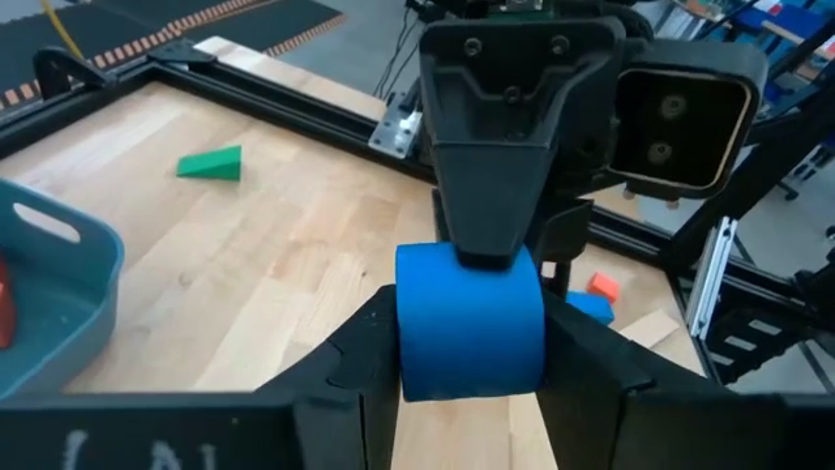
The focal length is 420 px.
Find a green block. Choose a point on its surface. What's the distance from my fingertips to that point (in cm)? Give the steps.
Where the fingertips would meet: pixel (460, 313), depth: about 11.0 cm
Green block: pixel (215, 165), depth: about 42.7 cm
Ahead = object depth - fingertip depth = 42.7 - 11.0 = 31.7 cm
Right of the fingertips: about -21.8 cm
Down from the fingertips: about -9.4 cm
Total distance = sqrt(ahead^2 + right^2 + down^2) = sqrt(31.7^2 + (-21.8)^2 + (-9.4)^2) = 39.6 cm
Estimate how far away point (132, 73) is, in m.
0.488
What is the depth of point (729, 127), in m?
0.144
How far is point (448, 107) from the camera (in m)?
0.122
